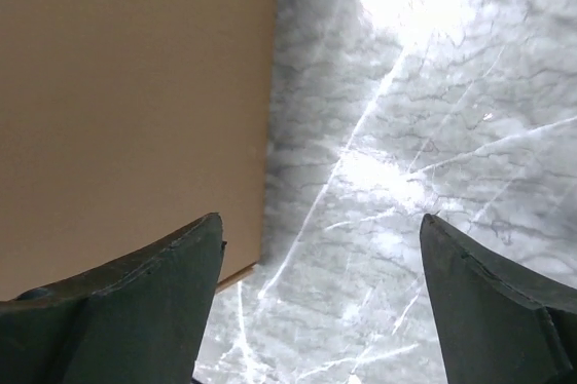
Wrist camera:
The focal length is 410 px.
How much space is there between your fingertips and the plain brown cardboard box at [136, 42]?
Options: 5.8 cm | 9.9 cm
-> 9.9 cm
